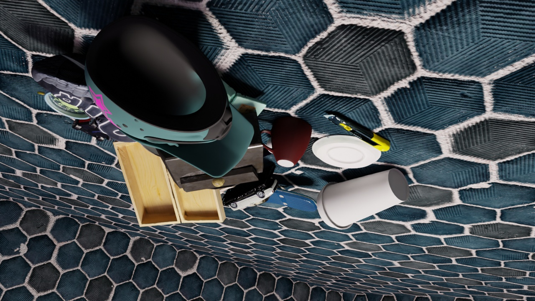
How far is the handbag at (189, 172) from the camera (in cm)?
79.1
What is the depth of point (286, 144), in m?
0.776
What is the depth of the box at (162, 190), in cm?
99.4
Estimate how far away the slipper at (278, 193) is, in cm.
114.4
